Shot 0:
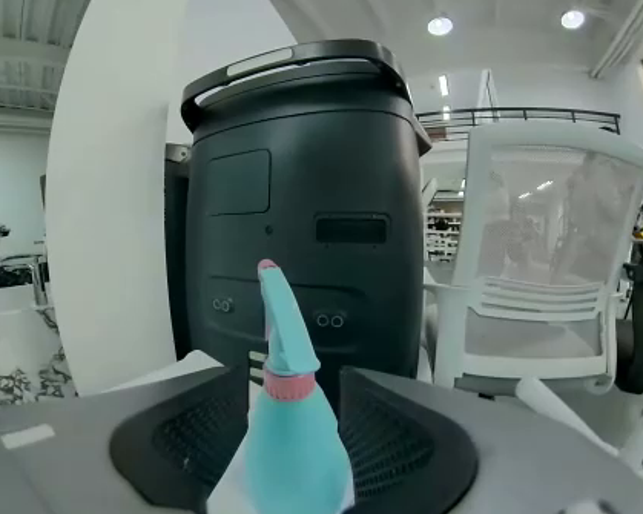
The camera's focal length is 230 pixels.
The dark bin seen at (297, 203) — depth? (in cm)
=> 39.6
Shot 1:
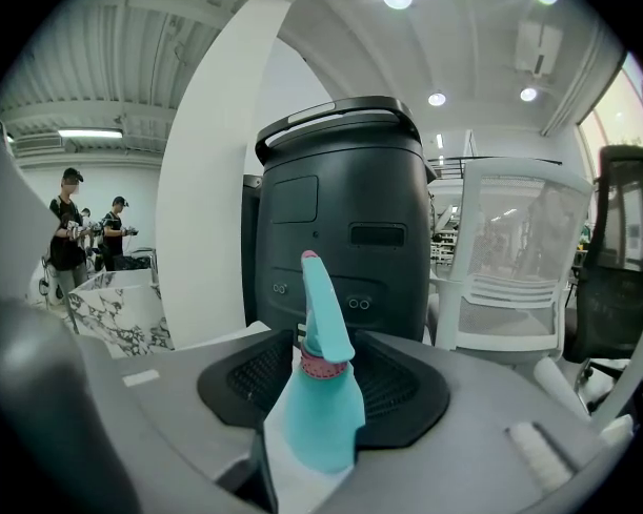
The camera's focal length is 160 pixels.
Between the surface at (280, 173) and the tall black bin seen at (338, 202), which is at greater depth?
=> surface at (280, 173)
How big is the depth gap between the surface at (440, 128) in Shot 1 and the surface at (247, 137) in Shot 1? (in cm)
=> 298.9
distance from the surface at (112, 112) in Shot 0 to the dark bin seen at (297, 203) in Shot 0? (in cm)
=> 41.7
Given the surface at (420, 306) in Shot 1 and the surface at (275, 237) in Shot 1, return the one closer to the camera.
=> surface at (420, 306) in Shot 1
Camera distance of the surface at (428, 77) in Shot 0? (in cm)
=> 443.2
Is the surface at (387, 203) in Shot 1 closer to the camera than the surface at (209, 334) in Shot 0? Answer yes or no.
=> Yes
